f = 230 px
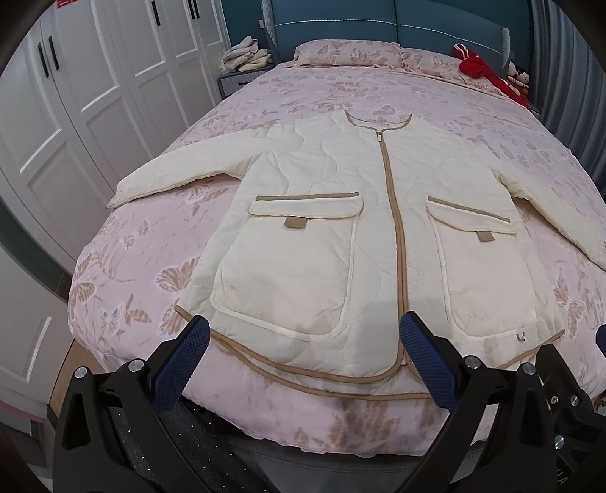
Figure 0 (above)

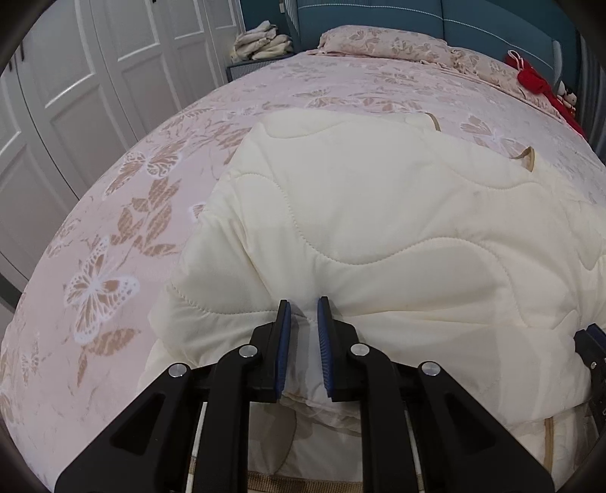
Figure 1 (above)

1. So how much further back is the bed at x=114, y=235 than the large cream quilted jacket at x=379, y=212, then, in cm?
The bed at x=114, y=235 is farther by 7.2 centimetres.
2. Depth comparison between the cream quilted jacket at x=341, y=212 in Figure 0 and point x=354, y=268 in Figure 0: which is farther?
the cream quilted jacket at x=341, y=212 in Figure 0
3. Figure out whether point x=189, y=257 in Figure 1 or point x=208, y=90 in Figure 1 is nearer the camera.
Point x=189, y=257 in Figure 1 is nearer.
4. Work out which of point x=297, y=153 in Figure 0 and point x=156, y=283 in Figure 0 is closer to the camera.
The nearer one is point x=156, y=283 in Figure 0.
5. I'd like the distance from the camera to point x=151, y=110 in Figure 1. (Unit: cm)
Depth: 83.7 centimetres.
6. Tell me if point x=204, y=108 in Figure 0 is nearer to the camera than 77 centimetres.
no
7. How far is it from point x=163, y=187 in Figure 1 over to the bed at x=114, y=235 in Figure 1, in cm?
Just about 8.1 centimetres.
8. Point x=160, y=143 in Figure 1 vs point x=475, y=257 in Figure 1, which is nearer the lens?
Closer: point x=475, y=257 in Figure 1
